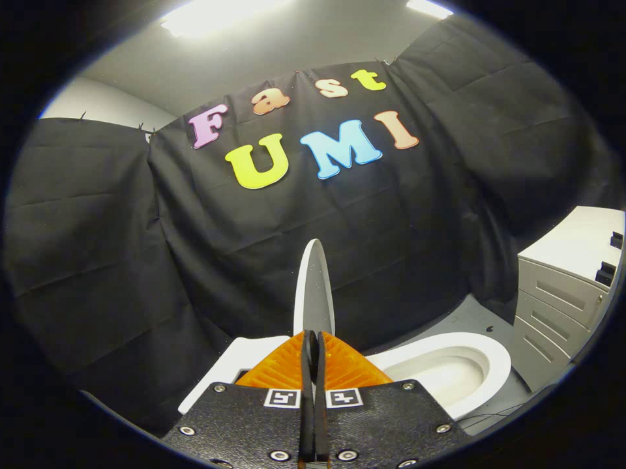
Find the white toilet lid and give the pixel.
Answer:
(313,286)

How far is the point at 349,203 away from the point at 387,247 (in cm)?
32.4

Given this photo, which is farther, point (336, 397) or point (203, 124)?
point (203, 124)

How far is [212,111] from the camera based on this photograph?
3.276ft

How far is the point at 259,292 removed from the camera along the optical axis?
3.354 ft

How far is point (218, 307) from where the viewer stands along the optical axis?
3.309ft

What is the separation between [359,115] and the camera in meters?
1.019

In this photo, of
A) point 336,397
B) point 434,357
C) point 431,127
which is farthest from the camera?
point 431,127

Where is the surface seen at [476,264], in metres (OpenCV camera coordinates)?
(1.046, 0.209, 1.066)

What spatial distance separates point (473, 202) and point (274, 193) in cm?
112.6

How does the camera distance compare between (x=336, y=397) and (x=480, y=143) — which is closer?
(x=336, y=397)

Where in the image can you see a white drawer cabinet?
[566,286]

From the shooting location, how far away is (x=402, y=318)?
109.0 centimetres

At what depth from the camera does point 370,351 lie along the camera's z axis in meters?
1.086

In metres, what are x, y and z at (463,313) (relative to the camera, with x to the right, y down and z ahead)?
(0.978, 0.575, 1.038)

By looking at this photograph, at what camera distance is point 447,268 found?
1.088 m

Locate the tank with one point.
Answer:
(227, 371)

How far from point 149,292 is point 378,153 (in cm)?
139.2

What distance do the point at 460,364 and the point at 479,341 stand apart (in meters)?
0.083

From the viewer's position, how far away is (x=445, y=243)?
107.4 centimetres
